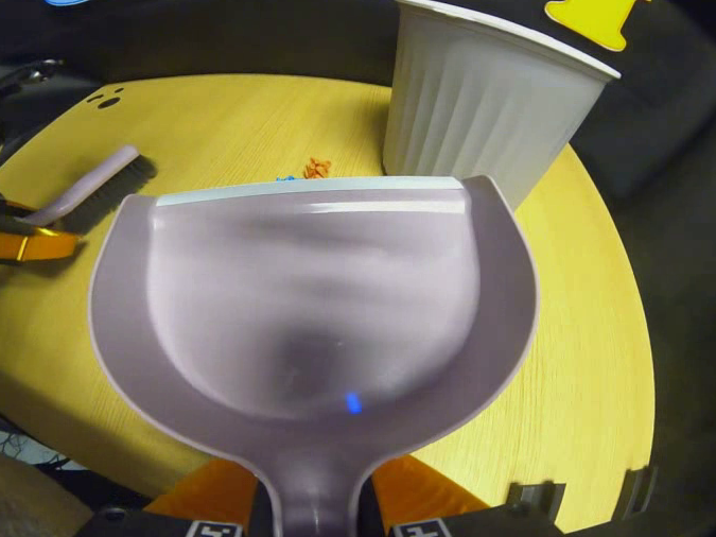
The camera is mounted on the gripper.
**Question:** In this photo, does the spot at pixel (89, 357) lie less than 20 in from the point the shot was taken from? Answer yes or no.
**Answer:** yes

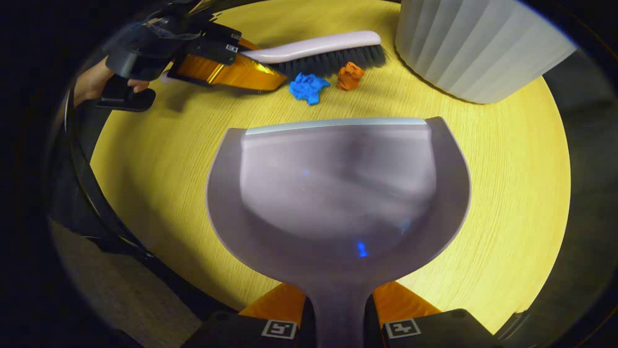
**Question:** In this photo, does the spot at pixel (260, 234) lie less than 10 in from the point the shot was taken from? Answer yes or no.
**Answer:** yes

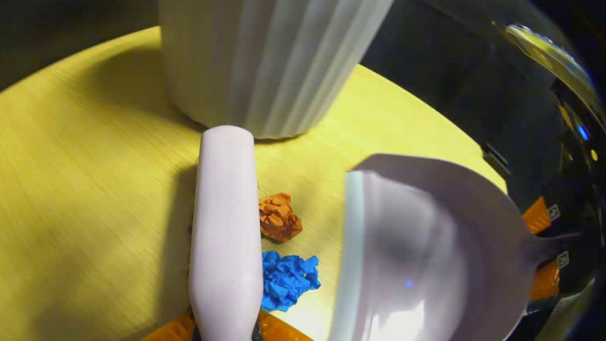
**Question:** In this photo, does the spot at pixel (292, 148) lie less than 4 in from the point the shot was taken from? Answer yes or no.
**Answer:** no

